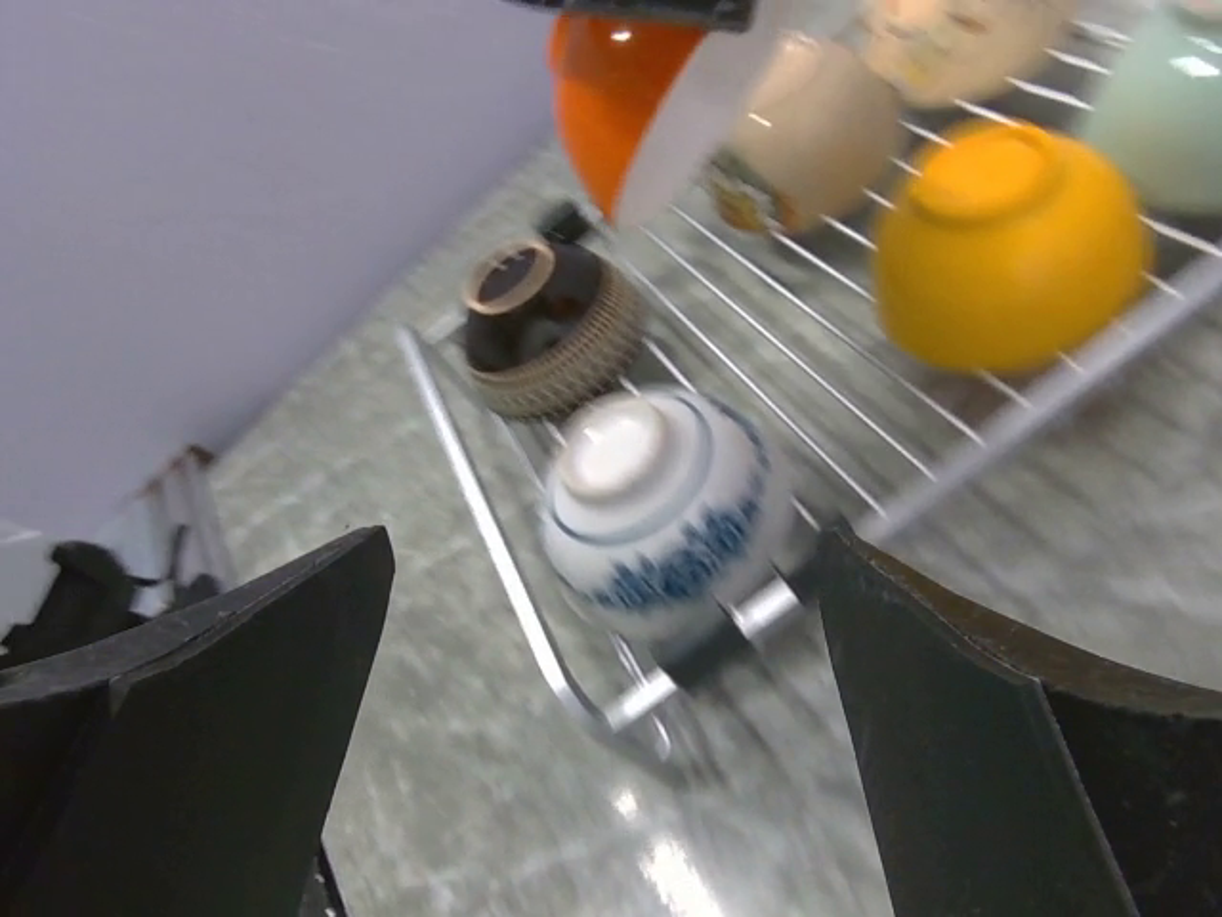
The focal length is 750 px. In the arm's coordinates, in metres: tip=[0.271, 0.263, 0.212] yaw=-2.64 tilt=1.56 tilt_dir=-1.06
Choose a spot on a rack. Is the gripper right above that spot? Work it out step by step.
Rack: at (888, 434)
Going straight down, the gripper lands at: (860, 795)
Error right in the picture ≈ 0.045 m
Error up in the picture ≈ 0.159 m
Picture right, in the arm's axes = (cos(yaw), sin(yaw)) = (cos(-2.64), sin(-2.64)) = (-0.877, -0.481)
Picture up, in the arm's axes = (-sin(yaw), cos(yaw)) = (0.481, -0.877)
Move = error right × picture right + error up × picture up = 0.045 × (-0.877, -0.481) + 0.159 × (0.481, -0.877) = (0.037, -0.161) m
Target = tip + move = (0.271, 0.263) + (0.037, -0.161) = (0.308, 0.102) m
Distance to move = √(0.037² + (-0.161)²) = 0.165 m
Lined up (within 0.02 m)? 0.165 ≥ 0.02, so no
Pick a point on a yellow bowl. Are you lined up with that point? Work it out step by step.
Yellow bowl: at (1016, 249)
Going straight down, the gripper lands at: (860, 795)
Error right in the picture ≈ 0.113 m
Error up in the picture ≈ 0.156 m
Picture right, in the arm's axes = (cos(yaw), sin(yaw)) = (cos(-2.64), sin(-2.64)) = (-0.877, -0.481)
Picture up, in the arm's axes = (-sin(yaw), cos(yaw)) = (0.481, -0.877)
Move = error right × picture right + error up × picture up = 0.113 × (-0.877, -0.481) + 0.156 × (0.481, -0.877) = (-0.024, -0.191) m
Target = tip + move = (0.271, 0.263) + (-0.024, -0.191) = (0.247, 0.072) m
Distance to move = √((-0.024)² + (-0.191)²) = 0.193 m
Lined up (within 0.02 m)? 0.193 ≥ 0.02, so no
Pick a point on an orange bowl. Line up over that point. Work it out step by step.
Orange bowl: at (652, 94)
Going straight down, the gripper lands at: (860, 795)
Error right in the picture ≈ 0.022 m, after correcting for the viewing angle (in raw pixels, the point is left of the landing spot)
Error up in the picture ≈ 0.143 m
Picture right, in the arm's axes = (cos(yaw), sin(yaw)) = (cos(-2.64), sin(-2.64)) = (-0.877, -0.481)
Picture up, in the arm's axes = (-sin(yaw), cos(yaw)) = (0.481, -0.877)
Move = error right × picture right + error up × picture up = 0.022 × (-0.877, -0.481) + 0.143 × (0.481, -0.877) = (0.049, -0.136) m
Target = tip + move = (0.271, 0.263) + (0.049, -0.136) = (0.320, 0.127) m
Distance to move = √(0.049² + (-0.136)²) = 0.145 m
Lined up already (within 0.02 m)? 0.145 ≥ 0.02, so no
